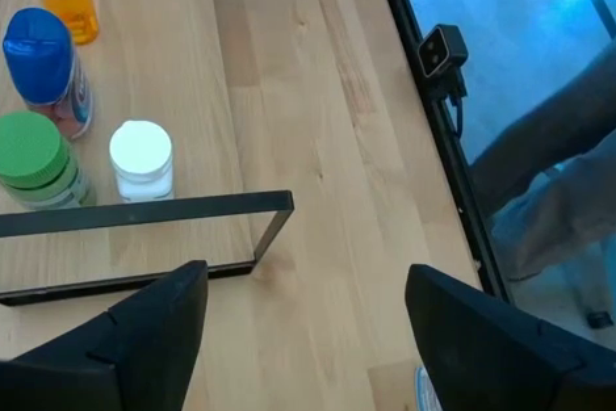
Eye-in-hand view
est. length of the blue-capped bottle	9.7 cm
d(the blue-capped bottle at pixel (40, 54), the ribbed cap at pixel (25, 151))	7.3 cm
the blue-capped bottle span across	4.5 cm
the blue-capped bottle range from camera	27.7 cm
